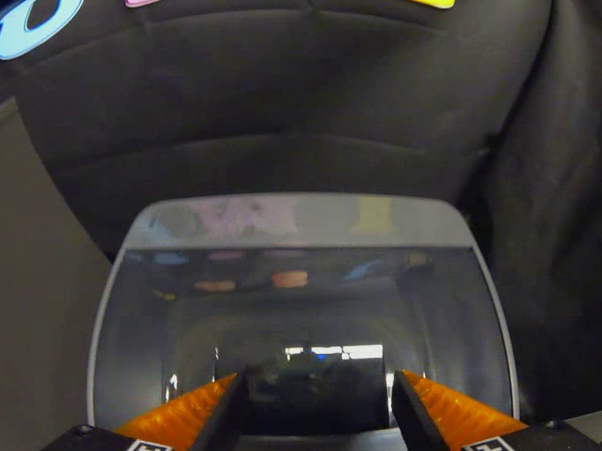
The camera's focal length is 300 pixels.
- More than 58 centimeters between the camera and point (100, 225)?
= yes
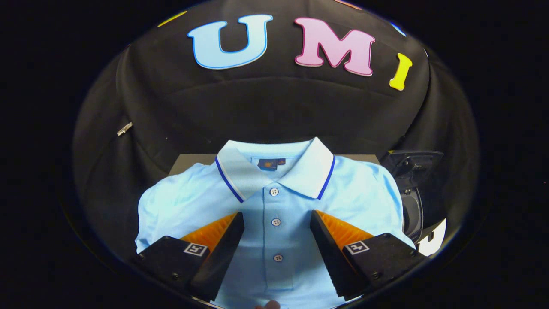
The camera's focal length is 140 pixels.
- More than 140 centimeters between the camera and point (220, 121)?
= no
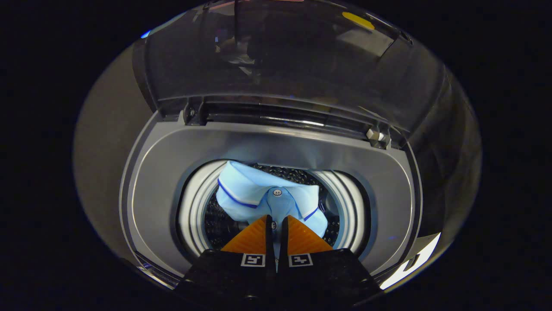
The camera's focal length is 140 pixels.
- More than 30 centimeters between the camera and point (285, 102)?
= no
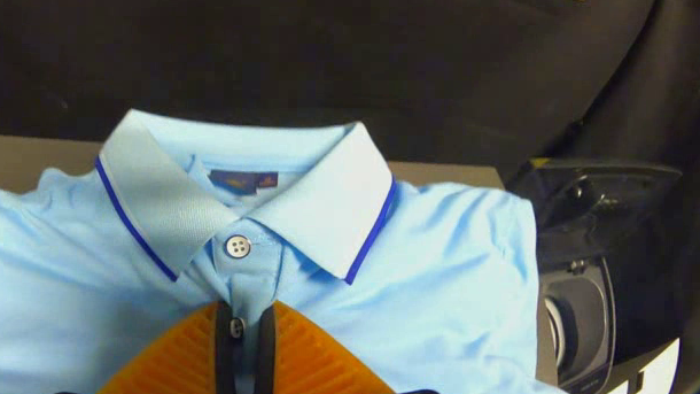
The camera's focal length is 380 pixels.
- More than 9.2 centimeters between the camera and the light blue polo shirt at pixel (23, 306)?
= yes
